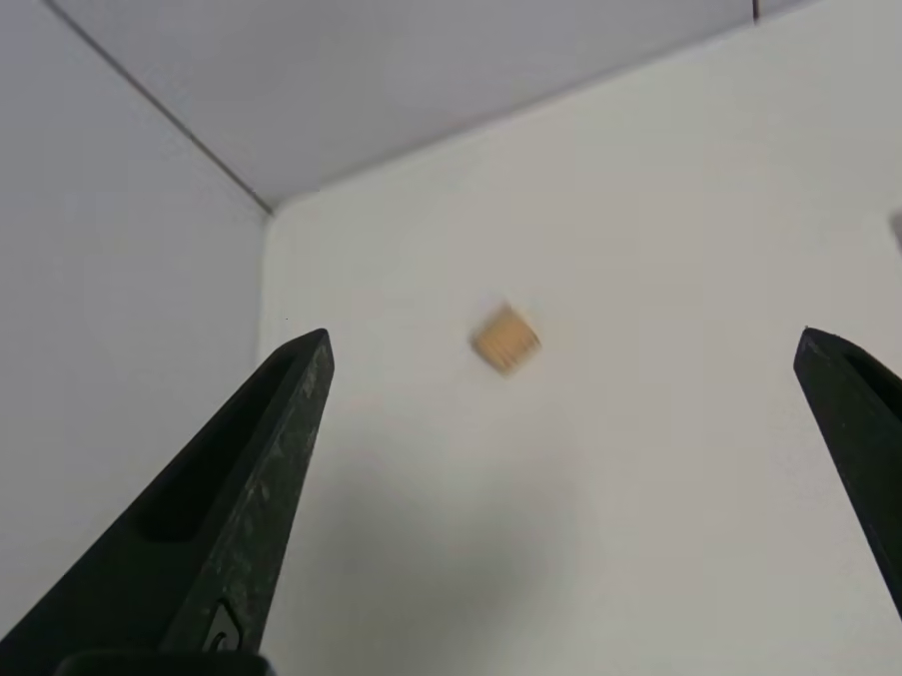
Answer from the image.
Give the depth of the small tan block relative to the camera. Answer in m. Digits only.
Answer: 0.392
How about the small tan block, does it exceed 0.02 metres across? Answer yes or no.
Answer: Yes.
